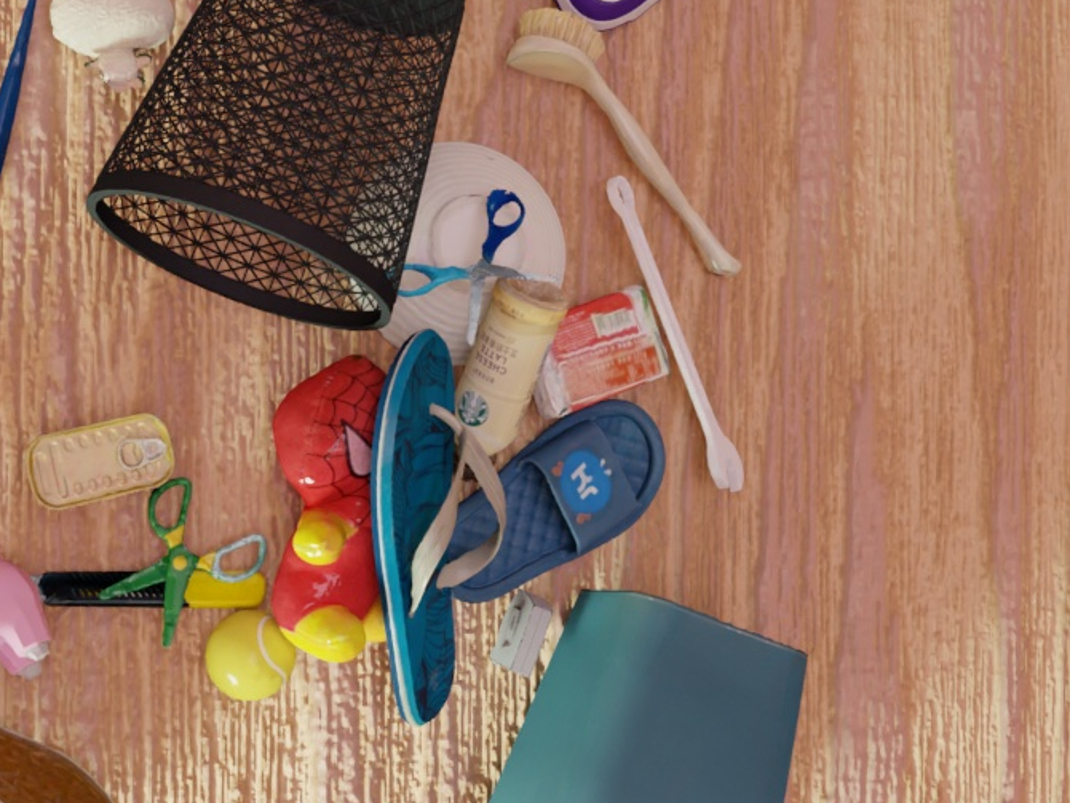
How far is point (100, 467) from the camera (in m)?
1.016
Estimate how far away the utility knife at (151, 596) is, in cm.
106.9
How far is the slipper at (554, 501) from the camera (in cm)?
113.7
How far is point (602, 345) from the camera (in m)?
1.129
